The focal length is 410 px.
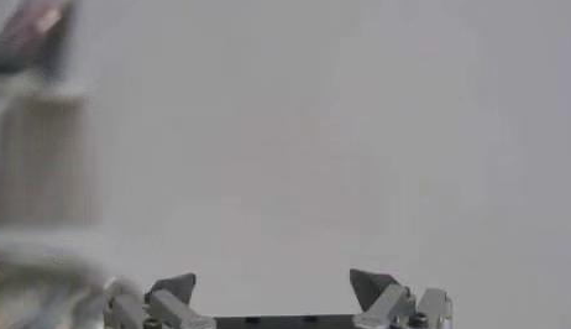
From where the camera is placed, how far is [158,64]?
79.5 cm

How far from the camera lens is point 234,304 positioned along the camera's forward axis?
64.4 cm

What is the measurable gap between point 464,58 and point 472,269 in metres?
0.240

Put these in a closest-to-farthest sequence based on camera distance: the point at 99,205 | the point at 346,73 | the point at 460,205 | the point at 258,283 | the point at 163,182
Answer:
the point at 460,205, the point at 346,73, the point at 258,283, the point at 163,182, the point at 99,205

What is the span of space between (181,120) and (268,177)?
237mm

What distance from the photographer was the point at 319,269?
547 millimetres

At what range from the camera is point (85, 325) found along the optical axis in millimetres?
417

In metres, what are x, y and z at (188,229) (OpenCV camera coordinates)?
(-0.176, 0.117, 0.722)

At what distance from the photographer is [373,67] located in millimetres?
529

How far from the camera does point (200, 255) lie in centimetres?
69.7

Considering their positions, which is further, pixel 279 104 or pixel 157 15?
pixel 157 15

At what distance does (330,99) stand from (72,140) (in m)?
0.682

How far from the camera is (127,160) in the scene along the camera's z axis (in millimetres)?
827

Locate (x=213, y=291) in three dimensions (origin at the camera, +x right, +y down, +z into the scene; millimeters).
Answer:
(-123, 216, 676)

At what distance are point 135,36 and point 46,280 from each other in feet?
1.847

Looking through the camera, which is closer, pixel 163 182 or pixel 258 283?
pixel 258 283

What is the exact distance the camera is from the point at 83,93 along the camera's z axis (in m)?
0.931

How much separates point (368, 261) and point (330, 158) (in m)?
0.141

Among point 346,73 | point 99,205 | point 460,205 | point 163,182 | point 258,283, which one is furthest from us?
point 99,205

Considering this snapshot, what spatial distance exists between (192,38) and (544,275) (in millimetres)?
632

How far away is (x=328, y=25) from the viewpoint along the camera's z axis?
567 mm

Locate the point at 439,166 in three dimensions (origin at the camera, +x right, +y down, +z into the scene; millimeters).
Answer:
(179, 3, 486)

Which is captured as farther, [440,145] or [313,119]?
[313,119]
